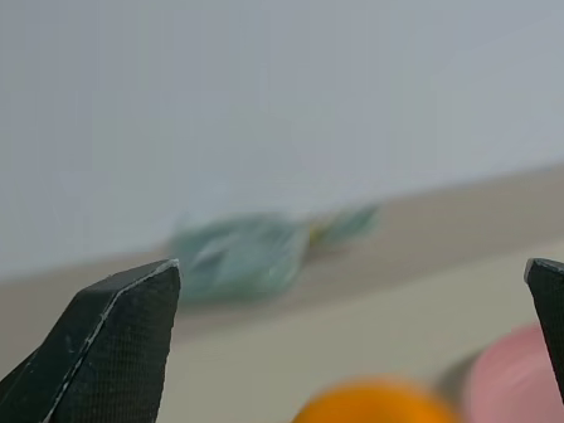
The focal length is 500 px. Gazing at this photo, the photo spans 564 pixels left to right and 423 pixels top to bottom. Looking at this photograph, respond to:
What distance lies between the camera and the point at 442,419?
0.646 ft

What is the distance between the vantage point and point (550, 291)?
0.086 m

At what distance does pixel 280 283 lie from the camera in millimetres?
419

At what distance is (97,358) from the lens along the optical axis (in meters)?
0.067

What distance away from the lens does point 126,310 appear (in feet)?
0.251

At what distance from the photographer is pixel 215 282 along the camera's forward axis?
420mm

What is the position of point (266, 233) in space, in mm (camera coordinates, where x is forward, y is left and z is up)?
(512, 15, -23)

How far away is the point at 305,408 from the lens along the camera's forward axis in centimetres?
20.6

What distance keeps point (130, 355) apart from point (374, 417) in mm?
143

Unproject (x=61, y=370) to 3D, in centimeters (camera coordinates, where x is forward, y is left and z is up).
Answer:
(6.2, 2.8, -2.0)

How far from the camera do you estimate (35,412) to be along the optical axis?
2.26 inches

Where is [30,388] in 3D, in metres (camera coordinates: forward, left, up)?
(0.061, 0.031, -0.022)

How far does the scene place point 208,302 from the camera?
410mm
